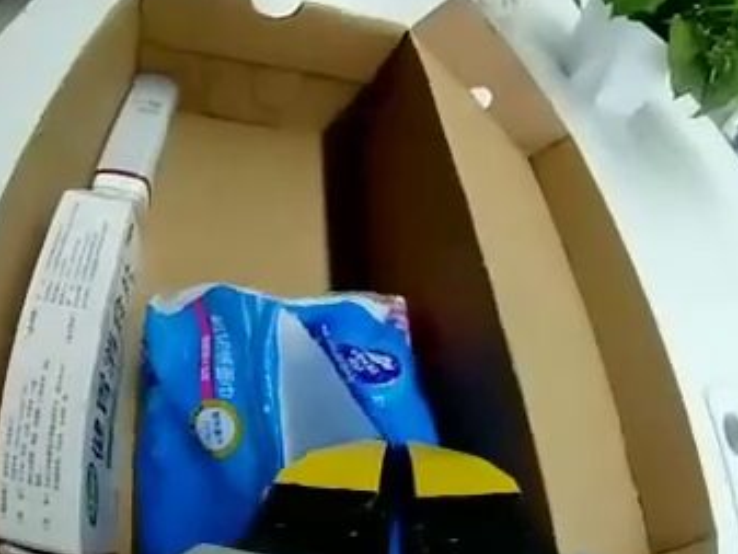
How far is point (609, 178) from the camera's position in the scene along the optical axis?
16.30 inches

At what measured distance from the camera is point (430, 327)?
6.71 inches

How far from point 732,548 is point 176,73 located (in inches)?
19.43

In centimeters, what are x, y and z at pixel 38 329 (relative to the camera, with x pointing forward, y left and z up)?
(10.8, 9.5, -1.8)

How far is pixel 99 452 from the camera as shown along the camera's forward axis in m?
0.116

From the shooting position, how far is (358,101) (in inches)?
10.39

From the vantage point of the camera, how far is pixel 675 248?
1.288 feet

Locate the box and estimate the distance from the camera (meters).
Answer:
(241,215), 0.233 meters

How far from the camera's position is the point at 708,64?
37.7 centimetres

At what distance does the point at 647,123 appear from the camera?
1.857ft

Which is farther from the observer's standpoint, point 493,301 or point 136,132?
point 136,132

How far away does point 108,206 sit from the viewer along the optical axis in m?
0.138

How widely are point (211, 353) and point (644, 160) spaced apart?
21.09 inches

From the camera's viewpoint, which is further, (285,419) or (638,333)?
(638,333)

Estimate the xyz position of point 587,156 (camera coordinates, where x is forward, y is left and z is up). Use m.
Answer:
(0.417, -0.220, 0.118)

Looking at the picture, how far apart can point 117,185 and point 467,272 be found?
0.153 m

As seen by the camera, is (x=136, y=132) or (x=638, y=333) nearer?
(x=136, y=132)

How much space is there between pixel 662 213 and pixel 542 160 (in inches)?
8.36

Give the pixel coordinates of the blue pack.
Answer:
(268, 419)
